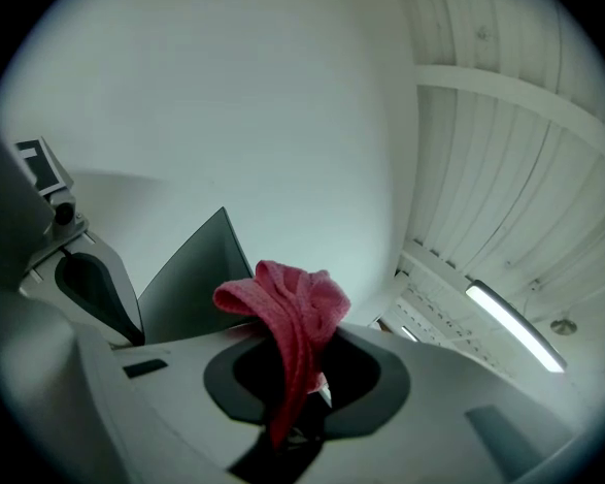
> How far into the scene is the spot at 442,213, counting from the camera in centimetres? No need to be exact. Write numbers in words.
one hundred four centimetres
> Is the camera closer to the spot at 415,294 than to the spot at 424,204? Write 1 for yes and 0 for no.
0
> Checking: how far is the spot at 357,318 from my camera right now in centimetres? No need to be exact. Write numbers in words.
two hundred twenty-six centimetres
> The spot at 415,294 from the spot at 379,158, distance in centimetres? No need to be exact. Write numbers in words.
two hundred seventy-eight centimetres
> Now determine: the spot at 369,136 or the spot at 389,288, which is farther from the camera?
the spot at 389,288
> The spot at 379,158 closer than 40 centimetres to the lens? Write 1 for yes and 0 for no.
0
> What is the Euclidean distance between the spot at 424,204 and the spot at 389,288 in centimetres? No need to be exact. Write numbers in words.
one hundred sixty-eight centimetres
